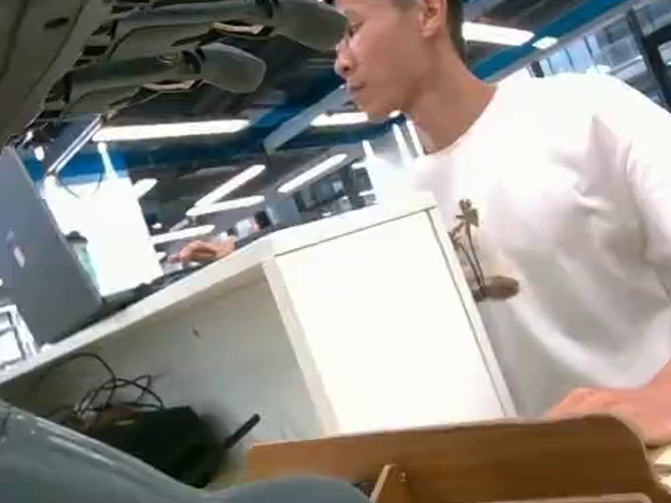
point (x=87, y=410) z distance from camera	963 mm.
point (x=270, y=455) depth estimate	274 mm.
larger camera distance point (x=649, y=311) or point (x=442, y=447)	Point (x=649, y=311).
